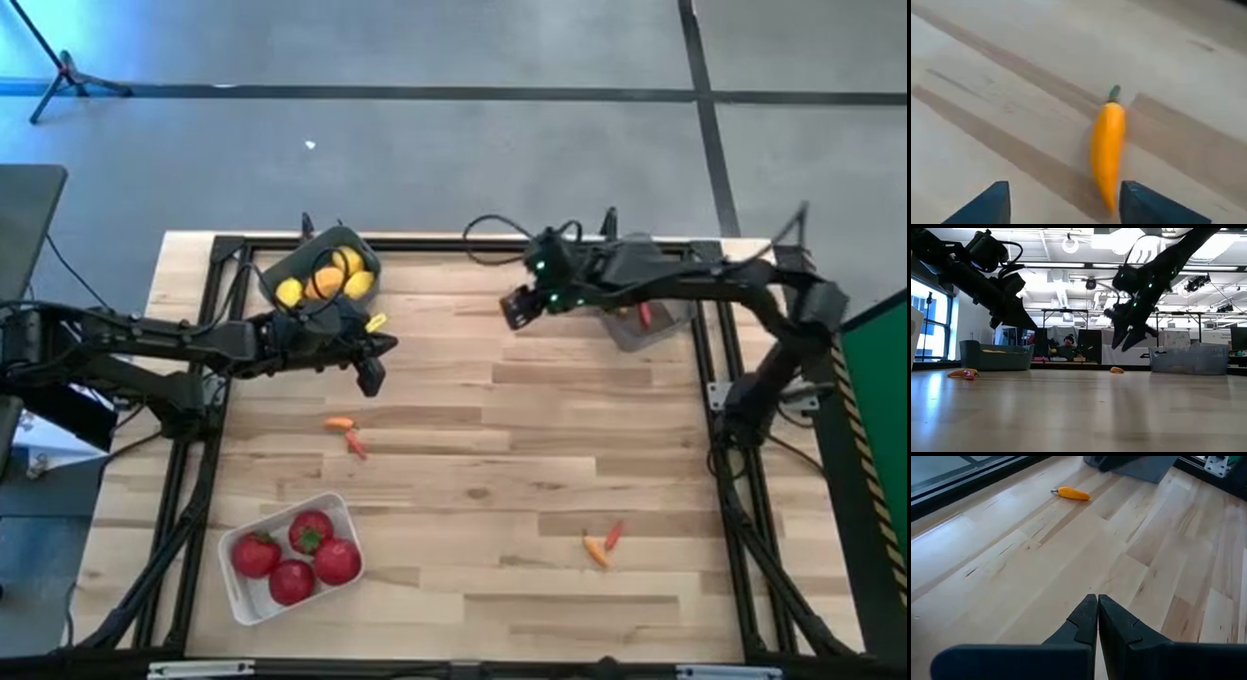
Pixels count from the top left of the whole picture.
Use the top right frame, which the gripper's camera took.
Operator: how wide would u say the orange pepper at (1107, 147) is
Answer in a sentence.
Robot: My estimate is 1.6cm.
Operator: Check the length of the orange pepper at (1107, 147). Tell me briefly.
Robot: Approximately 5.9cm.
Operator: What's the distance from my viewpoint to the orange pepper at (1107, 147)? Tell me briefly.
Robot: Estimated at 16.9cm.
